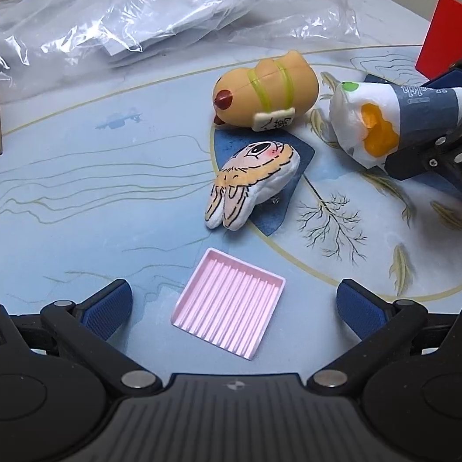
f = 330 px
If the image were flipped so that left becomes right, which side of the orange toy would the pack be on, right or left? left
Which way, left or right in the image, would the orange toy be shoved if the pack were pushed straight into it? left
